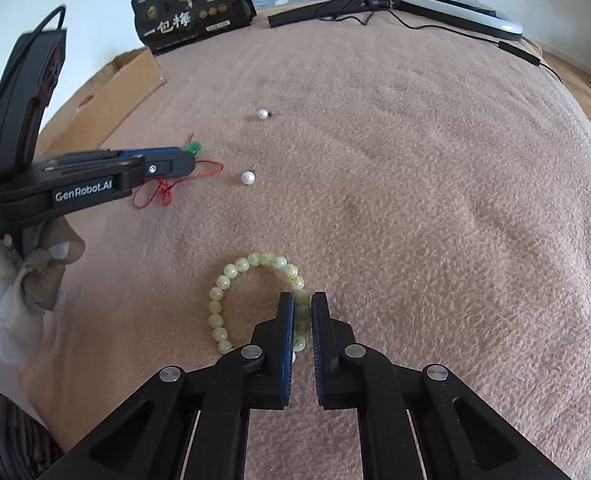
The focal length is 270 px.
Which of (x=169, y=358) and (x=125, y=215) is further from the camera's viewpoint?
(x=125, y=215)

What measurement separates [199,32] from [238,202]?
435 mm

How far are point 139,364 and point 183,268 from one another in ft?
0.231

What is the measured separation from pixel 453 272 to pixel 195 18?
1.778ft

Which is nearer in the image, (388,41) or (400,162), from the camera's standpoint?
(400,162)

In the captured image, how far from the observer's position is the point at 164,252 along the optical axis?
0.163 metres

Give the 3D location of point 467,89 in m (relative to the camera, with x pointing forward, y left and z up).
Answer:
(0.176, -0.157, 0.137)

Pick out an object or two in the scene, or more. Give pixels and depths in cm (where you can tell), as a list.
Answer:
- pale green bead bracelet (239, 265)
- pendant (248, 178): 16.8 cm
- black snack bag (191, 10)
- open cardboard box (130, 78): 25.5 cm

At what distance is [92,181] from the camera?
98mm

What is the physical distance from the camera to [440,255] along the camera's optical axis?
4.92 inches

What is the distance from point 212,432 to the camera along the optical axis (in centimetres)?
4.5

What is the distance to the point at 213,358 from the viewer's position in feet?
0.415

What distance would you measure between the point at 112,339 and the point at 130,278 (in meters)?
0.047

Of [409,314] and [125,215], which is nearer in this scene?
[409,314]

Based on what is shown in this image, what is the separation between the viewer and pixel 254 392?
64 millimetres

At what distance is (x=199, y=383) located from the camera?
0.066 m

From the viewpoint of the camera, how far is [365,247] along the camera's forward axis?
13.7cm

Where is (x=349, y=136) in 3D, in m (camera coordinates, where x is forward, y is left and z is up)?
(0.172, -0.037, 0.072)
